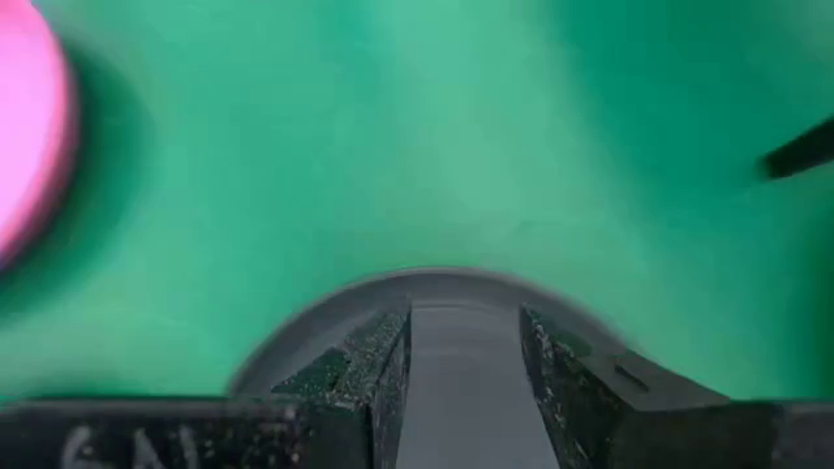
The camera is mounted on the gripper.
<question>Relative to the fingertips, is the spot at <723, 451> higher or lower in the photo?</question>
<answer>lower</answer>
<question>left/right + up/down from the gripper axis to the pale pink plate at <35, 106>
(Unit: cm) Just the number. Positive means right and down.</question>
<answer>(-21.0, -4.3)</answer>
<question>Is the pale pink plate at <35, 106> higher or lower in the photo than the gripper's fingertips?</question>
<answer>higher</answer>
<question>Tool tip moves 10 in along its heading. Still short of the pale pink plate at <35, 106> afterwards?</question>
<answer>nope</answer>
